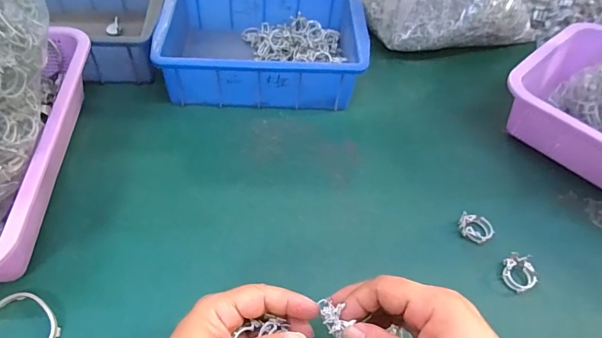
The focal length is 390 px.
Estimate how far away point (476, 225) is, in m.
0.372
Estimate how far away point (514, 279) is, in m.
0.342
